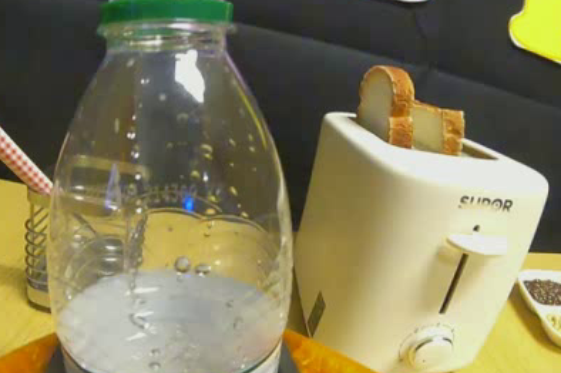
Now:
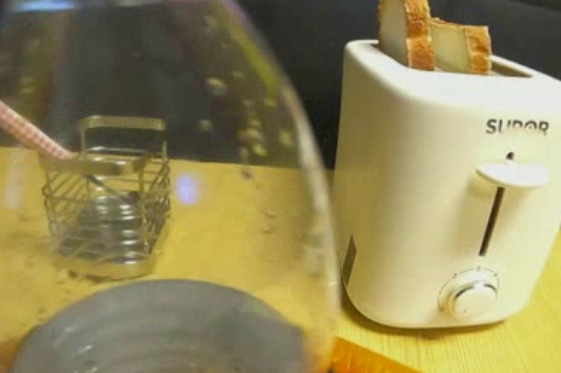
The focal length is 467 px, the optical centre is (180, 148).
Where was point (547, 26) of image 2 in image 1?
[507, 107]
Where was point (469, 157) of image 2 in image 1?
[440, 227]
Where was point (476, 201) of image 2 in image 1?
[442, 265]
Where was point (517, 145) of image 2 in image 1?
[483, 219]
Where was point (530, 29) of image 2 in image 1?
[491, 110]
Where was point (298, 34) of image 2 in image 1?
[279, 96]
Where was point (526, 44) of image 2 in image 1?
[486, 125]
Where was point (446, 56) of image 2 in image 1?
[422, 136]
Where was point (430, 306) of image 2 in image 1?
[392, 356]
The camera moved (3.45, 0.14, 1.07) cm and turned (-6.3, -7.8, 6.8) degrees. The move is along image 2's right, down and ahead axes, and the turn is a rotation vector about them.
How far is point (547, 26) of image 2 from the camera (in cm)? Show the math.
Match in image 1: (507, 107)
Lens distortion: too large to triangulate
Depth by eye ≈ 46.2 cm
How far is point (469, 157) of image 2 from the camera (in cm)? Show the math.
Match in image 1: (440, 227)
Lens distortion: too large to triangulate
Depth by eye ≈ 18.6 cm
